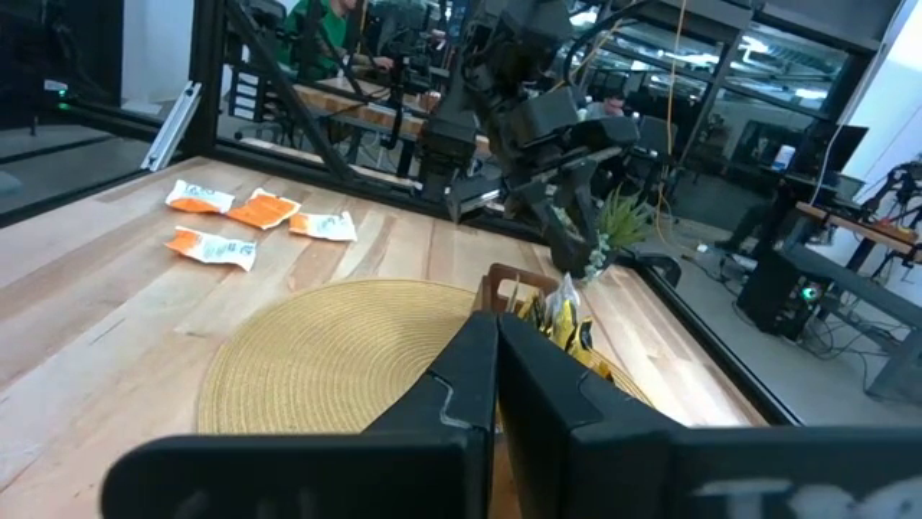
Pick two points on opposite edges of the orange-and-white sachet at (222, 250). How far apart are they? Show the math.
Actual size ≈ 7.7 cm
Endpoints: (173, 240), (254, 258)
Size in pixels = √((254 − 173)² + (258 − 240)²) = 83 px
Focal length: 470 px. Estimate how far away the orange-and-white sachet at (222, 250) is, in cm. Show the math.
Distance from the camera = focal length × actual size ÷ size in pixels = 470 × 7.7 ÷ 83 = 43.6 cm
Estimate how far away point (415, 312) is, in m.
0.454
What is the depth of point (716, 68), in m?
3.808
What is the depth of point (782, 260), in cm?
306.5
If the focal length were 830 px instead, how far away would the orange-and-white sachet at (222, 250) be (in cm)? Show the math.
Distance from the camera = focal length × actual size ÷ size in pixels = 830 × 7.7 ÷ 83 = 77.0 cm
